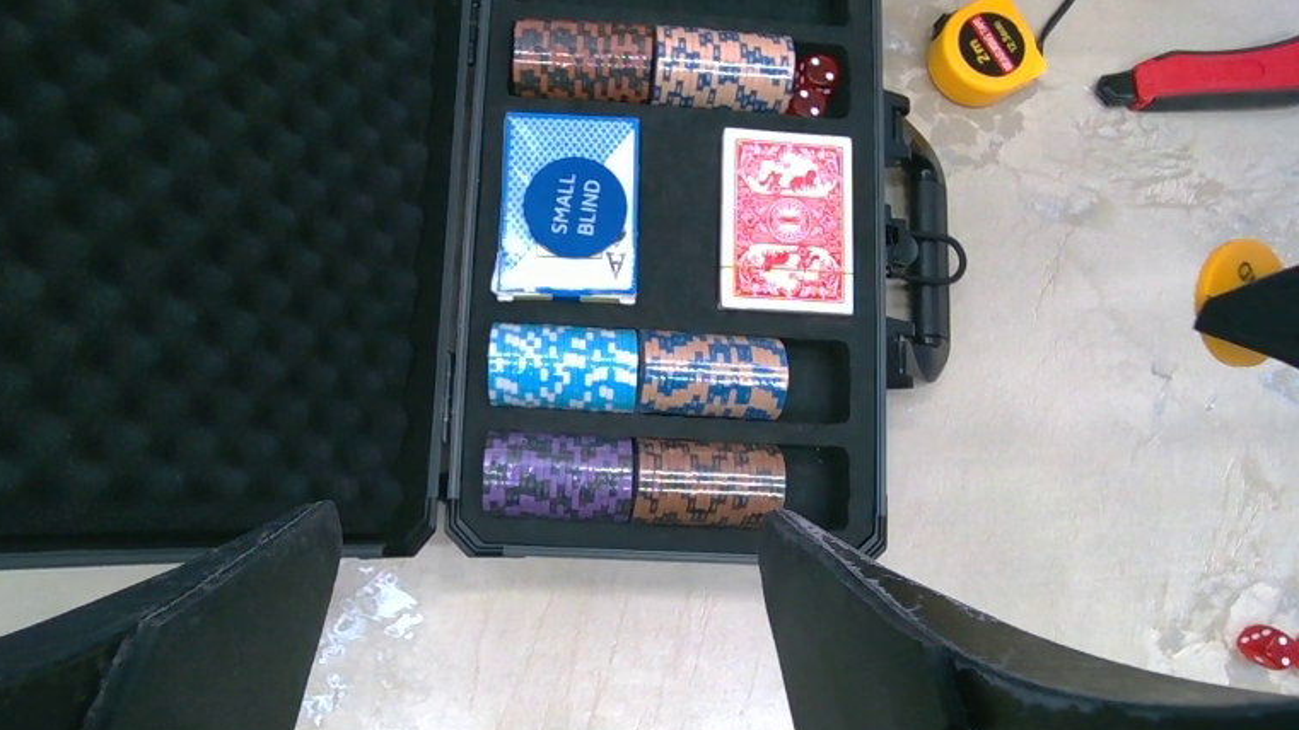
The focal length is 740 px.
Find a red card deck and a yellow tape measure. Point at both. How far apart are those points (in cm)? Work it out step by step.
Red card deck: at (789, 268), depth: about 35.6 cm
Yellow tape measure: at (984, 58), depth: about 42.1 cm
Gap across the image: about 18.7 cm
Depth gap = 42.1 - 35.6 = 6.5 cm
Straight-line distance = sqrt(gap across the image^2 + depth gap^2) = sqrt(18.7^2 + 6.5^2) = 19.8 cm
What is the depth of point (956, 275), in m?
0.396
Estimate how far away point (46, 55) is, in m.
0.245
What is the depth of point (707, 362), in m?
0.338
